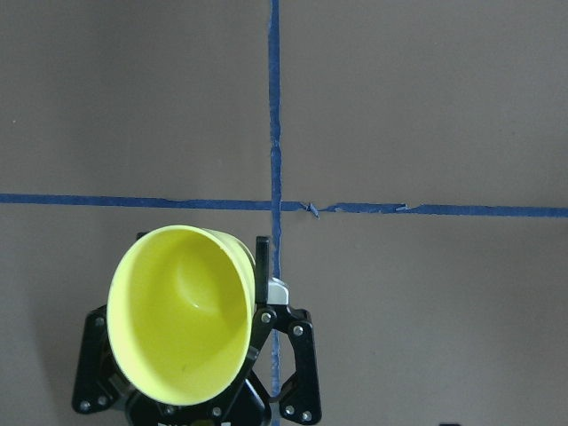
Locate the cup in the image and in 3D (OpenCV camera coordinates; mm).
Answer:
(182, 314), at (-62, 62, 248)

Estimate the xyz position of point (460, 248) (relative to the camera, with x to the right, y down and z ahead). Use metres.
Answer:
(0.172, 0.036, 0.404)

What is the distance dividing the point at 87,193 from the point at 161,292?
22.4 cm

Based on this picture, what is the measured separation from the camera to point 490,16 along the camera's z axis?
342 mm

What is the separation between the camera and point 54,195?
1.369ft

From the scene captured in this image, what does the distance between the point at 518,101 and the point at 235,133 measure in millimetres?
255

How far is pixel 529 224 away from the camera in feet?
1.290

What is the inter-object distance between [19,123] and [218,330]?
307mm

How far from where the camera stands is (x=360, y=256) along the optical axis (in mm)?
414

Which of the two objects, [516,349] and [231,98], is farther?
[516,349]

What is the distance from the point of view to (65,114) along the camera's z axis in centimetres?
39.2

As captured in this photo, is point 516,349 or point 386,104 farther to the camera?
point 516,349

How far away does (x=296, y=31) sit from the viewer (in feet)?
1.168

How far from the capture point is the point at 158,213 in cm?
41.5

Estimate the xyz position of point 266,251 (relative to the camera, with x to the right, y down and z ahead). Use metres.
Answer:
(-0.010, 0.022, 0.228)

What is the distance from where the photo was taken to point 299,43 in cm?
35.9

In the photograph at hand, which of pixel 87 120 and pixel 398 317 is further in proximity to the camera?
pixel 398 317

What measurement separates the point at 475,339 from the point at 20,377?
525 millimetres
